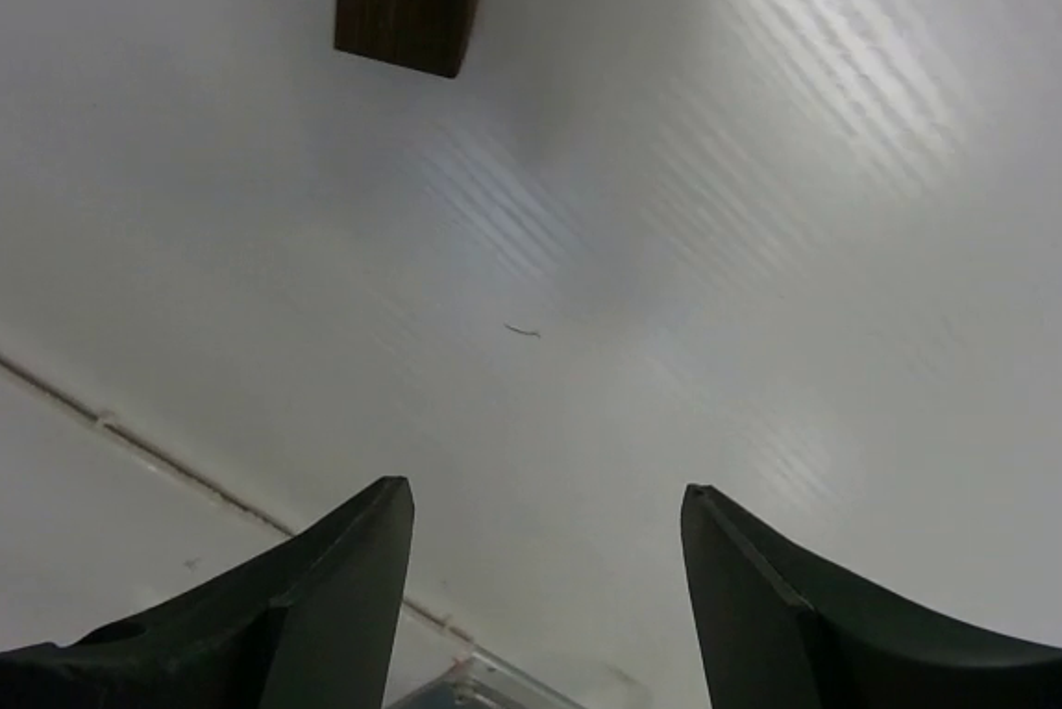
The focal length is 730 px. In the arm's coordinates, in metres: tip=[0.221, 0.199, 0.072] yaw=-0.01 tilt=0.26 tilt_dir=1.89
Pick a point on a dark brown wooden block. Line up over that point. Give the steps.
Dark brown wooden block: pixel (406, 0)
Going straight down, the gripper lands at: (567, 295)
Error right in the picture ≈ -0.035 m
Error up in the picture ≈ 0.083 m
Picture right, in the arm's axes = (cos(yaw), sin(yaw)) = (cos(-0.01), sin(-0.01)) = (1.000, -0.010)
Picture up, in the arm's axes = (-sin(yaw), cos(yaw)) = (0.010, 1.000)
Move = error right × picture right + error up × picture up = -0.035 × (1.000, -0.010) + 0.083 × (0.010, 1.000) = (-0.034, 0.083) m
Goal = tip + move = (0.221, 0.199) + (-0.034, 0.083) = (0.187, 0.282) m
Distance to move = √((-0.034)² + 0.083²) = 0.090 m
Lined up to begin with (within 0.02 m)? 0.090 ≥ 0.02, so no
